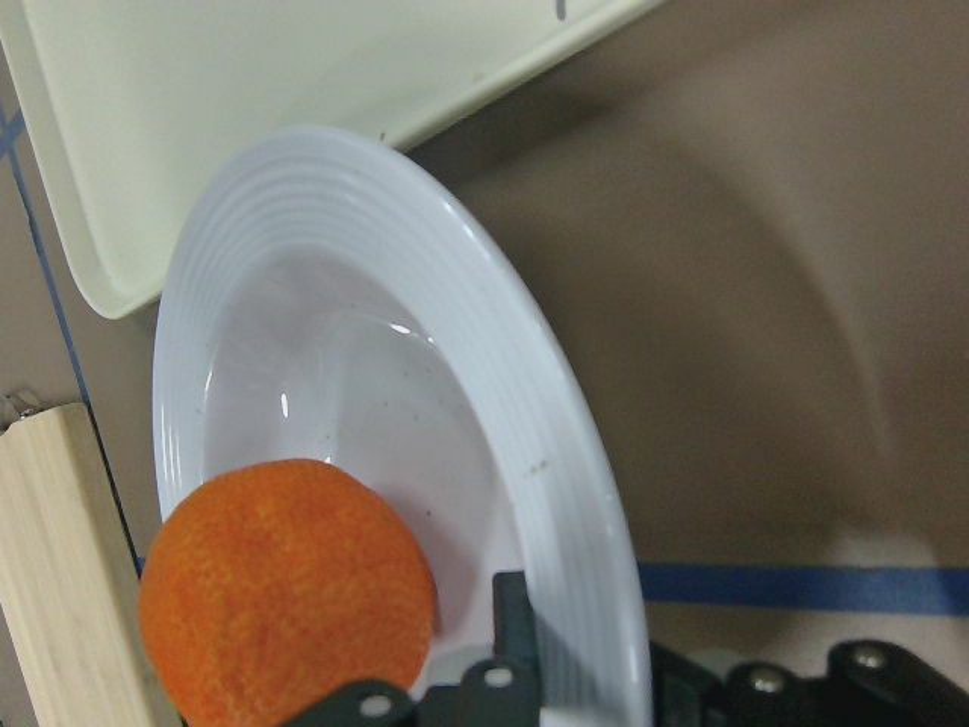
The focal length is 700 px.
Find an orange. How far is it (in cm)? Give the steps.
Location: (288, 586)
Endpoints: (142, 629), (420, 551)
Span in the image = √((420 - 142)² + (629 - 551)²) = 289 px
Actual span ≈ 6.9 cm
Distance = focal length × actual span / span in the image = 700 × 6.9 / 289 = 16.7 cm
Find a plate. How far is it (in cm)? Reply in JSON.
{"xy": [348, 324], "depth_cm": 19.6}
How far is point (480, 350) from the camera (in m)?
0.132
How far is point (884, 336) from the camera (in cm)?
12.9
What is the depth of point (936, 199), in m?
0.120
